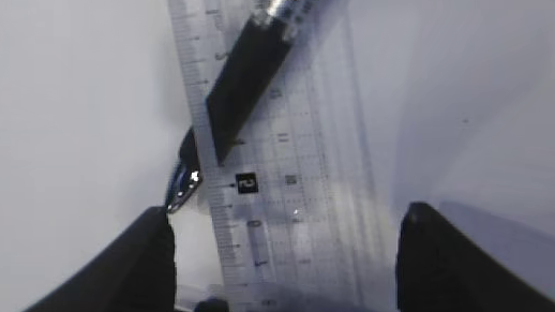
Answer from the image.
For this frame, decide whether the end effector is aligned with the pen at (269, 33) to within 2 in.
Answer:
Yes
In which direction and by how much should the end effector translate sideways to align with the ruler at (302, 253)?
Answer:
Right 0.2 in
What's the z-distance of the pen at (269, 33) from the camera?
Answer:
4.6 in
